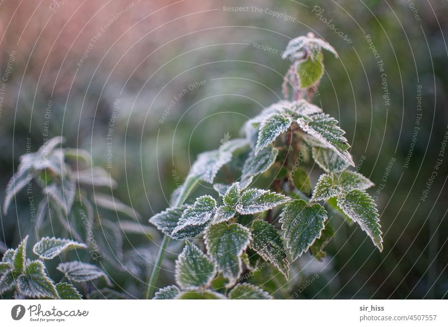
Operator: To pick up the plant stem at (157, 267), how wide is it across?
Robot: 0.4 centimetres
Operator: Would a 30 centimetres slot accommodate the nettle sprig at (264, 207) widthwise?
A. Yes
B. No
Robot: A. Yes
